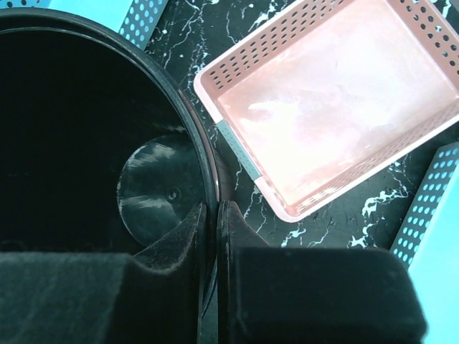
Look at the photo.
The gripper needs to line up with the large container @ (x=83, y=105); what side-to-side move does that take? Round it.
left by 10 cm
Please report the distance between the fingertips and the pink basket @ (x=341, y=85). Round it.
roughly 32 cm
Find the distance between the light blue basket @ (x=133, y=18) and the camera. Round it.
roughly 37 cm
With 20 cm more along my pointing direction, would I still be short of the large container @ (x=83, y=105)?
no
